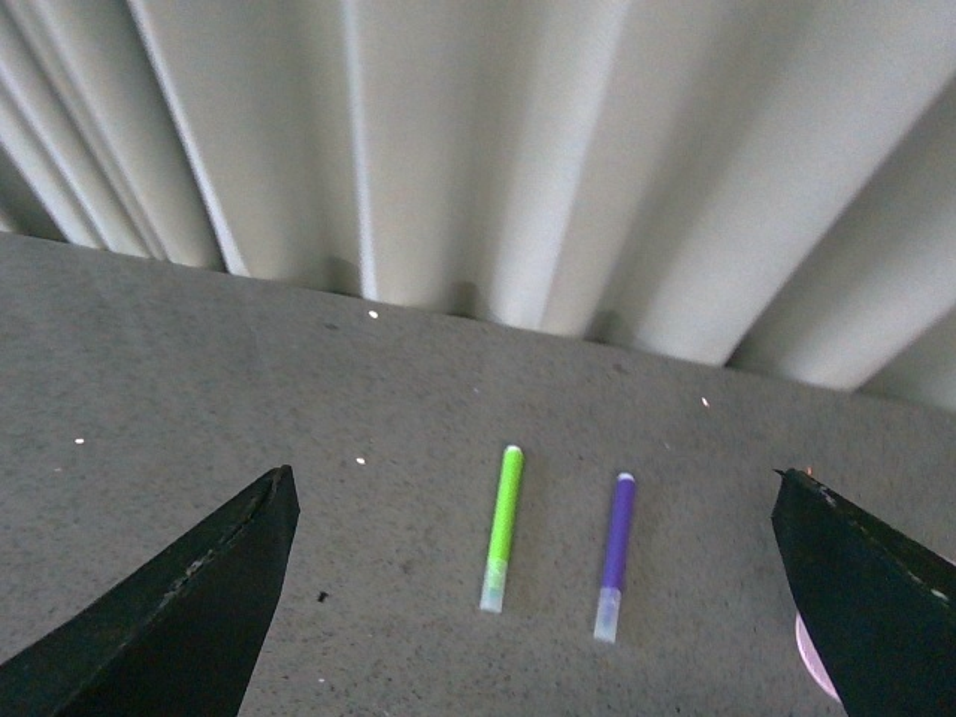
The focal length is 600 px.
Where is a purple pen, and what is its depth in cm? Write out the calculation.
Position in the image: (616, 556)
Endpoints: (604, 641), (627, 474)
Span in the image = √((627 − 604)² + (641 − 474)²) = 169 px
Real span ≈ 13.9 cm
Distance = focal length × real span / span in the image = 600 × 13.9 / 169 = 49.3 cm
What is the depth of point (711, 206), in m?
0.450
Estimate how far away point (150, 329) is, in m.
0.553
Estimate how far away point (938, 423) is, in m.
0.611
